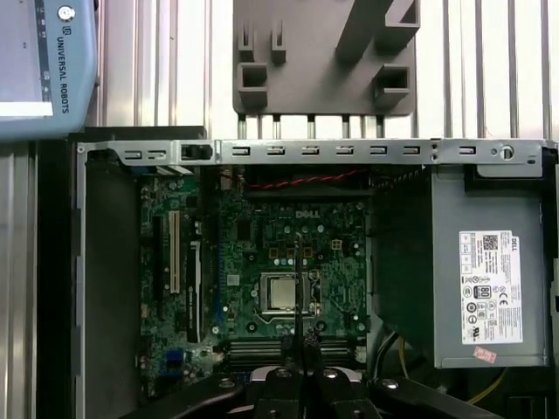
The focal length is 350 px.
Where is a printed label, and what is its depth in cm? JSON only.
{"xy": [490, 253], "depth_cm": 23.7}
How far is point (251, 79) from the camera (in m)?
0.37
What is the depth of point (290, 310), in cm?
37.0
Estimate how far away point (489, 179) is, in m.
0.23
